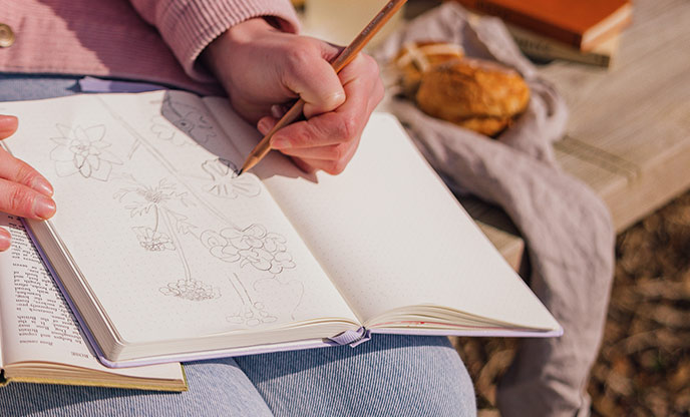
the crusty bread at (473, 94) len: 9 centimeters
the crusty bread at (473, 94) camera range: 77 centimeters
